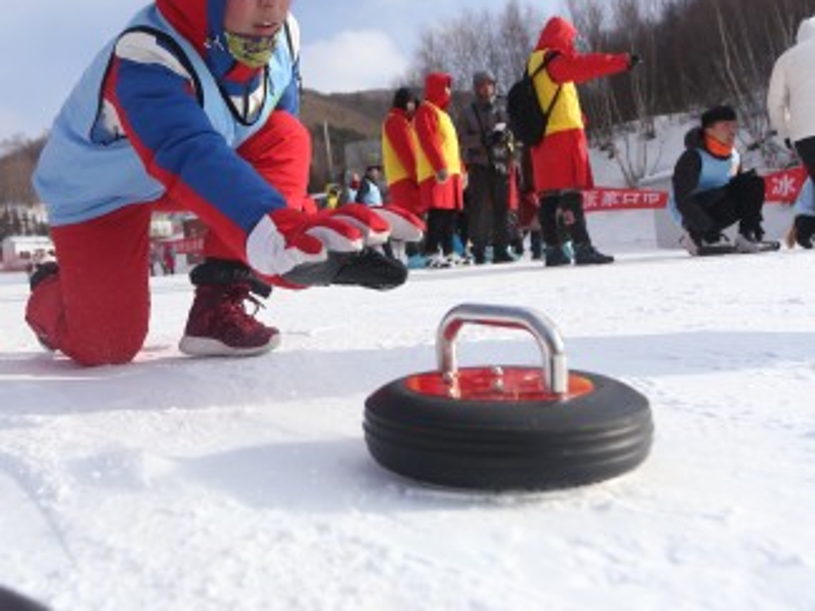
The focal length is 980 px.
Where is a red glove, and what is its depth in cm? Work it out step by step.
Location: (298, 240)
Opposite edges: (245, 250), (363, 230)
Apparent span = √((363 − 245)² + (250 − 230)²) = 120 px
Actual span ≈ 18.5 cm
Distance from the camera = focal length × actual span / apparent span = 980 × 18.5 / 120 = 151.1 cm
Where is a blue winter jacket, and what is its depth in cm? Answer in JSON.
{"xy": [179, 79], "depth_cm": 166.7}
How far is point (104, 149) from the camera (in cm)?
180.2
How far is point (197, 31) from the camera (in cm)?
170.6
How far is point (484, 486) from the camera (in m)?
1.364
